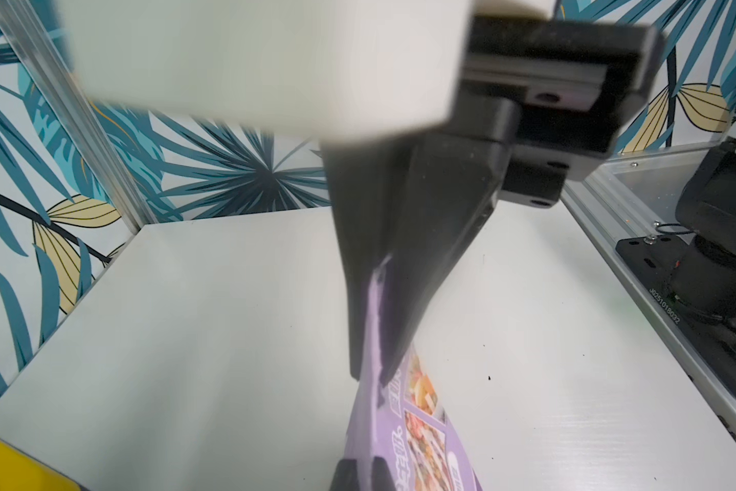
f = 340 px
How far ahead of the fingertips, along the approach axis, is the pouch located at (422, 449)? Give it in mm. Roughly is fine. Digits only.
32
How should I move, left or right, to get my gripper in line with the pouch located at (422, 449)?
right
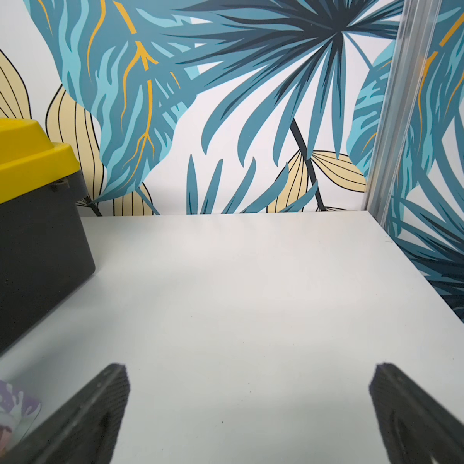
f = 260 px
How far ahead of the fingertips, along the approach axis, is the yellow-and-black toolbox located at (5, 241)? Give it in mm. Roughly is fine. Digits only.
137
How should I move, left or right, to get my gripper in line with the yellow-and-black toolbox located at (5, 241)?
left
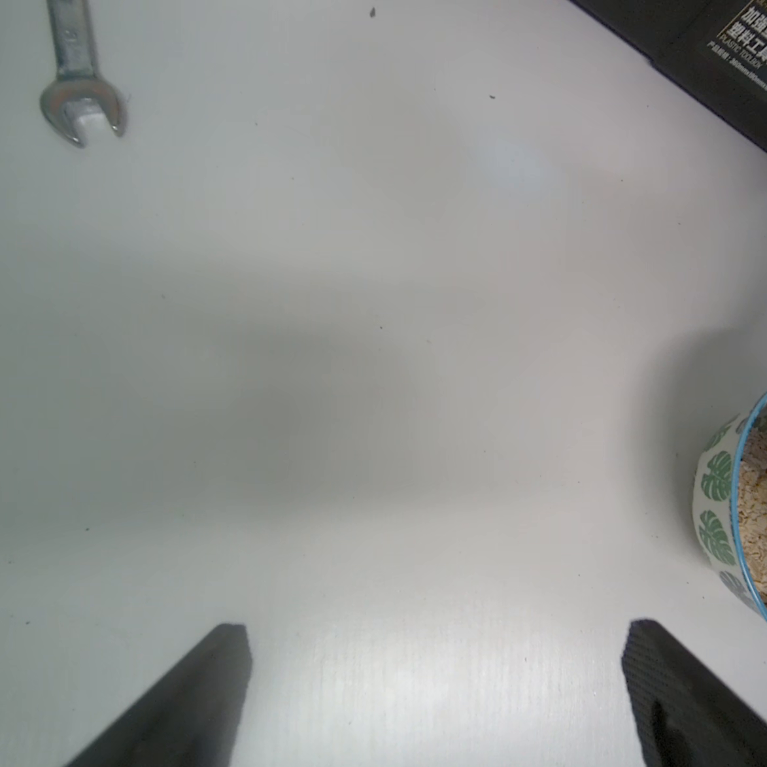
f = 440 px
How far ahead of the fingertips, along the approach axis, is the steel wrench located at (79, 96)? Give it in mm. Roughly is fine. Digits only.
140
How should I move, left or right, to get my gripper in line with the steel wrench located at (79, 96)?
left
